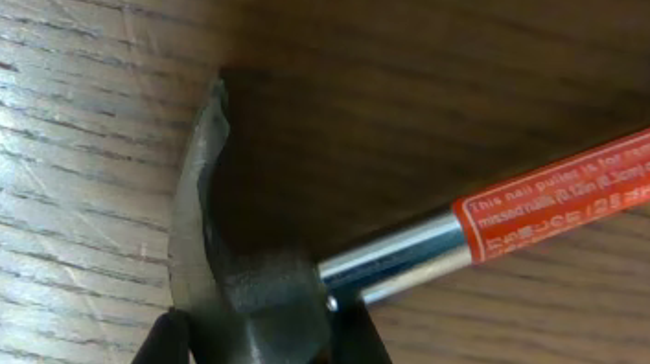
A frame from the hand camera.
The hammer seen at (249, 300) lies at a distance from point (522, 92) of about 5.0 cm.
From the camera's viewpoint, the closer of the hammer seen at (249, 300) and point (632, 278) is the hammer seen at (249, 300).
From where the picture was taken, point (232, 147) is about 8.8 cm away.
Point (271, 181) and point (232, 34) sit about 2.4 cm from each other.
